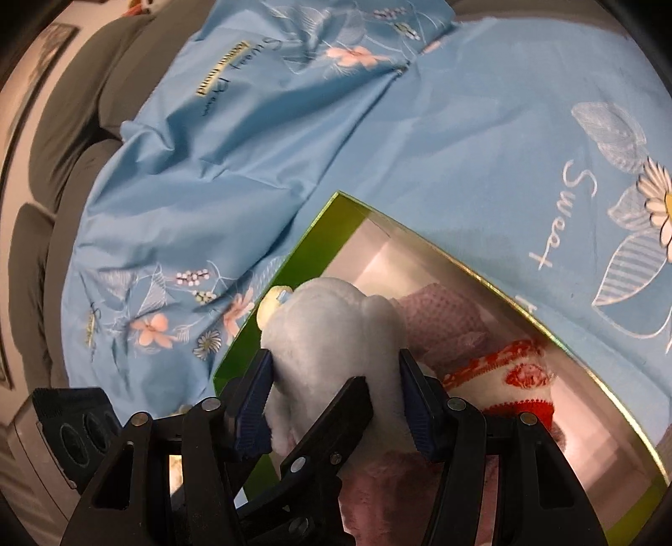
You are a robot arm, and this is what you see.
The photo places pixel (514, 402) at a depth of 7.8 centimeters.
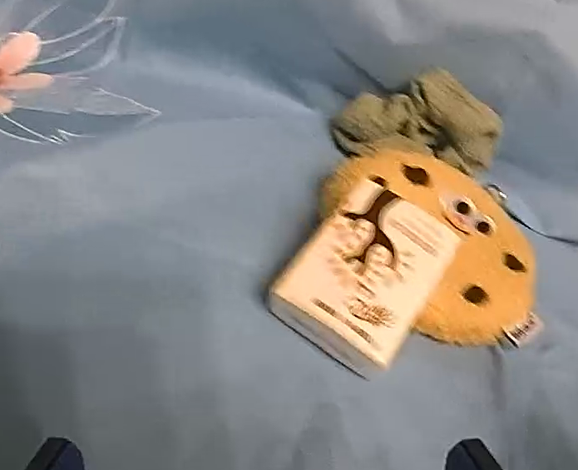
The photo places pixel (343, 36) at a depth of 30.9 centimeters.
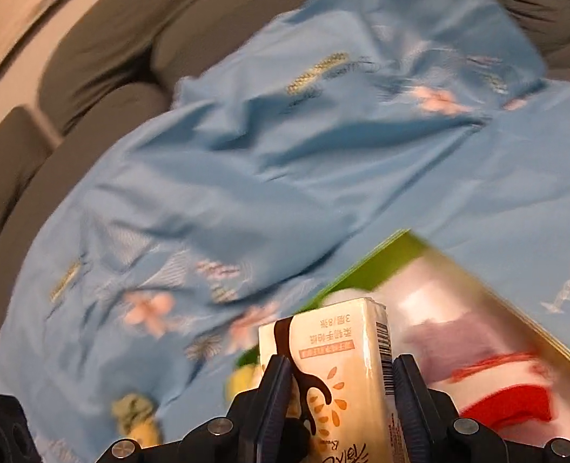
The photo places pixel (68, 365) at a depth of 46.6 centimeters.
